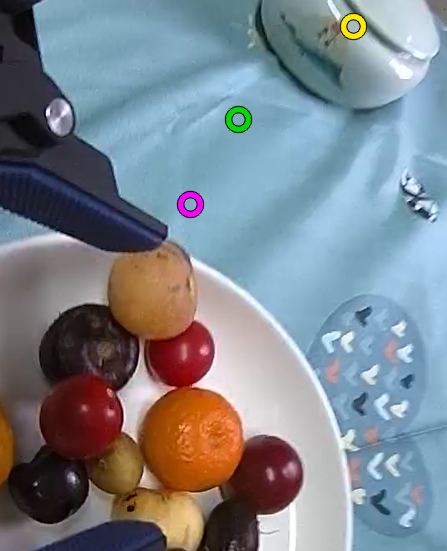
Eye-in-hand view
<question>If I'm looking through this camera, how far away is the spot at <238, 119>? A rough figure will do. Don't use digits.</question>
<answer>three hundred seventeen millimetres</answer>
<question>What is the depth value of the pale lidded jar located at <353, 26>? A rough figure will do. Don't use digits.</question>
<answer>three hundred seven millimetres</answer>
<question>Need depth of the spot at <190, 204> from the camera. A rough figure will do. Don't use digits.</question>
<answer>two hundred eighty-two millimetres</answer>
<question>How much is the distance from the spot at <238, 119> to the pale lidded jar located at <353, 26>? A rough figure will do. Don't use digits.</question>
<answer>one hundred one millimetres</answer>
